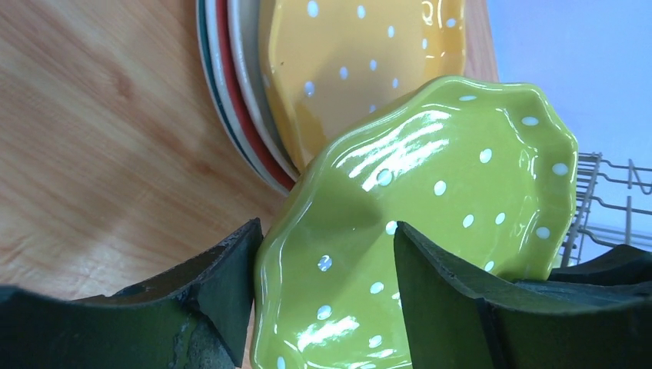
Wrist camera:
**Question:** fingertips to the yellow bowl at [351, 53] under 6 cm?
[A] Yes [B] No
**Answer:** [B] No

